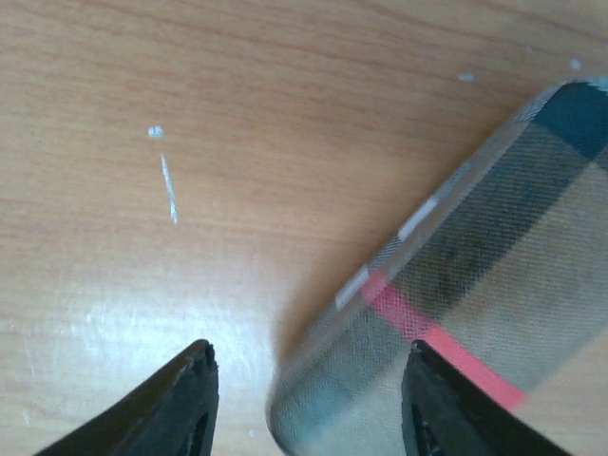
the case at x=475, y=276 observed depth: 13 centimetres
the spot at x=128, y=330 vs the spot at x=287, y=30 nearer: the spot at x=287, y=30
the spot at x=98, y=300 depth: 14 centimetres
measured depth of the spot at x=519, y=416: 17 centimetres
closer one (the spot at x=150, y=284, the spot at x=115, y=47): the spot at x=115, y=47
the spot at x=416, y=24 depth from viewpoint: 11 centimetres
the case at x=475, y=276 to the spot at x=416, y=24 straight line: 8 centimetres
